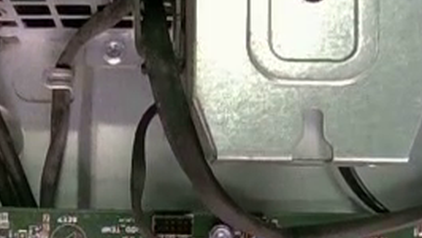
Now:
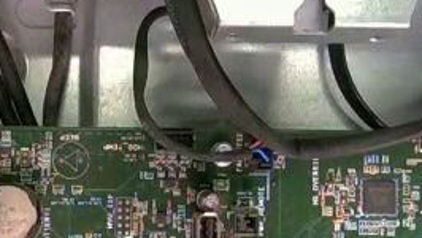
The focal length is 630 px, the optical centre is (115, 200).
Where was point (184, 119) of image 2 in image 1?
[183, 198]
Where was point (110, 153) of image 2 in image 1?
[108, 235]
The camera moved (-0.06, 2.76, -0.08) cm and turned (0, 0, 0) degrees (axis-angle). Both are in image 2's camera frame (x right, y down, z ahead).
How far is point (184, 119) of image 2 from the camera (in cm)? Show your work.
Match in image 1: (183, 198)
Lens distortion: small
With the camera's turn undone = (183, 198) rotated by (0, 0, 0) degrees = (183, 198)
Shift in y = 198 - 119 = 79 px
Pixels from centre = 198 - 200 = -2 px
Depth = (focal length * move down - pixels from centre * move ahead) / shift = (630 * 2.76 - (-2) * (-0.08)) / 79 = (1738.8 - 0.16) / 79 = 1738.64 / 79 = 22.0 cm
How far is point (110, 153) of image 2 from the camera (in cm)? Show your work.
Match in image 1: (108, 235)
Lens distortion: small
With the camera's turn undone = (108, 235) rotated by (0, 0, 0) degrees = (108, 235)
Shift in y = 235 - 153 = 82 px
Pixels from centre = 235 - 200 = 35 px
Depth = (focal length * move down - pixels from centre * move ahead) / shift = (630 * 2.76 - 35 * (-0.08)) / 82 = (1738.8 - (-2.8)) / 82 = 1741.6 / 82 = 21.2 cm
